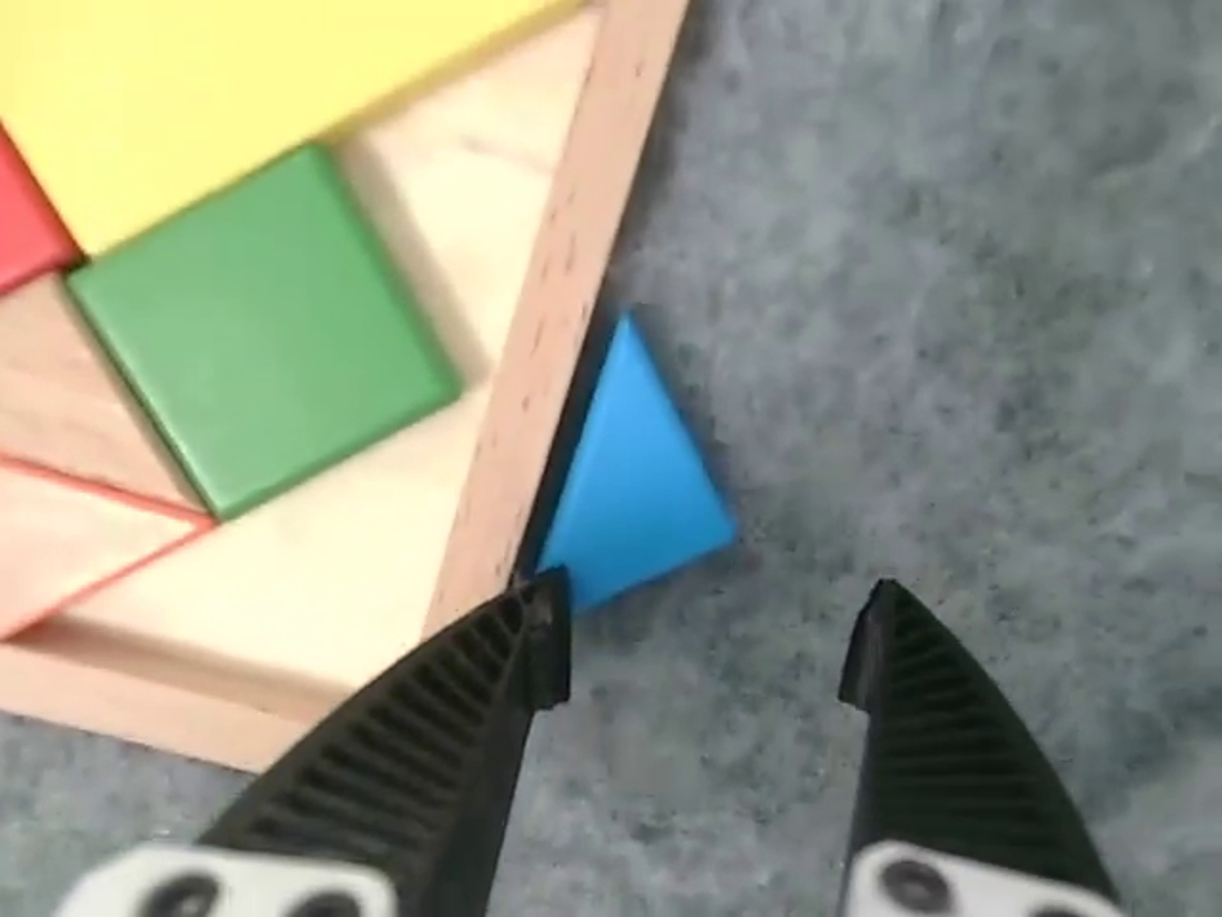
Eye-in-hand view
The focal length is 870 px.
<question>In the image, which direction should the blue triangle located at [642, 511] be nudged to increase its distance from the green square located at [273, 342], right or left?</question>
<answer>right</answer>
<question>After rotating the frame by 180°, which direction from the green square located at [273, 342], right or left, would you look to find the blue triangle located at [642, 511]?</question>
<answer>left</answer>
